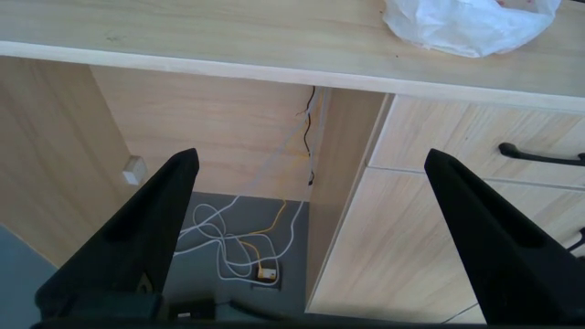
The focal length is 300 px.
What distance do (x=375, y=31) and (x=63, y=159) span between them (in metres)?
0.89

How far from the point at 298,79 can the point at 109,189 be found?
1.00 metres

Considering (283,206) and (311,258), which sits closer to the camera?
(311,258)

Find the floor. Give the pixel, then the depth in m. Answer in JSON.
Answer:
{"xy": [242, 243], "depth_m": 1.225}

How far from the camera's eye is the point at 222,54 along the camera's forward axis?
13.72 inches

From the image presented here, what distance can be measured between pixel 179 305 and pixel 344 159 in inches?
32.61

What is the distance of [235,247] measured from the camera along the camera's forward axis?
47.92 inches

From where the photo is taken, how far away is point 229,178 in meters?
1.27

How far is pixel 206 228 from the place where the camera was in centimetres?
126.4

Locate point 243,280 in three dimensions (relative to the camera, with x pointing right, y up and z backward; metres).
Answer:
(-0.185, -0.403, -1.147)

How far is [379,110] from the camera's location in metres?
0.41

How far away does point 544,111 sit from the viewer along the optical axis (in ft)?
1.18

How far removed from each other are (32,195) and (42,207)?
0.178 feet

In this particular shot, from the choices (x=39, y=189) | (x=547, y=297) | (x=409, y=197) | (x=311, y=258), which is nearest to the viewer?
(x=547, y=297)

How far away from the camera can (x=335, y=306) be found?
967mm

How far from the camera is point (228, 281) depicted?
1144mm

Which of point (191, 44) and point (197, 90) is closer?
point (191, 44)

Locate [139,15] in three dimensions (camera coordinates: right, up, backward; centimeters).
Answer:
(-20.2, 20.4, -40.2)
